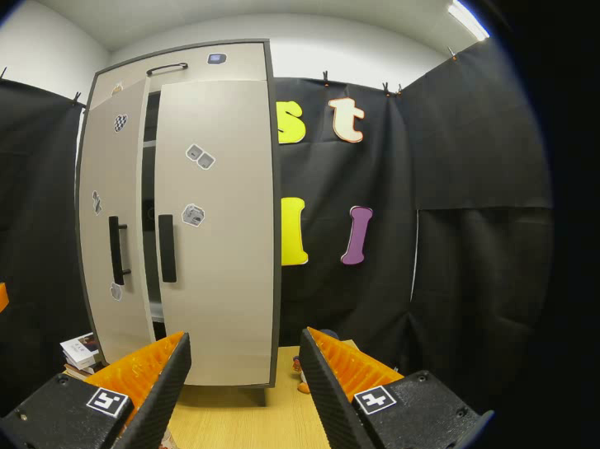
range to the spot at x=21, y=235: 19.5 inches.
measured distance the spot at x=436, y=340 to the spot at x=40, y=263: 70.1 inches.
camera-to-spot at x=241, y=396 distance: 24.4 inches.
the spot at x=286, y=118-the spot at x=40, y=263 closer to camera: The spot at x=40, y=263.
